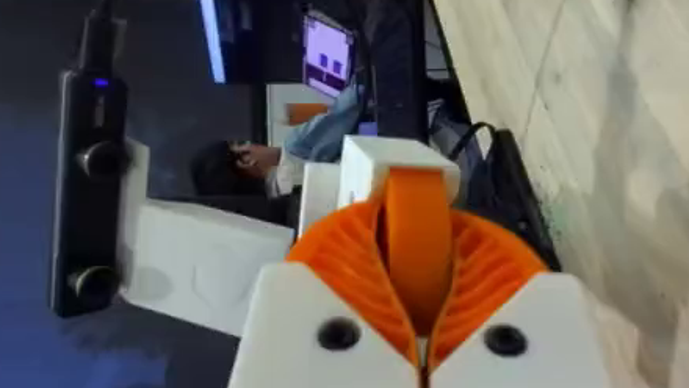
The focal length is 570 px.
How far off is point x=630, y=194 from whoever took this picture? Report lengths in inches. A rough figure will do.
12 in

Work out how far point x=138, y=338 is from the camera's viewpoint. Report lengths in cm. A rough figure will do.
171 cm

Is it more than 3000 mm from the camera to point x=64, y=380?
no

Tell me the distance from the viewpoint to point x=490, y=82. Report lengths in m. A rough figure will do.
0.49 m

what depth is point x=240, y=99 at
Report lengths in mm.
2108 mm

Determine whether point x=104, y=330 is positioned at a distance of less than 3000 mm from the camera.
yes

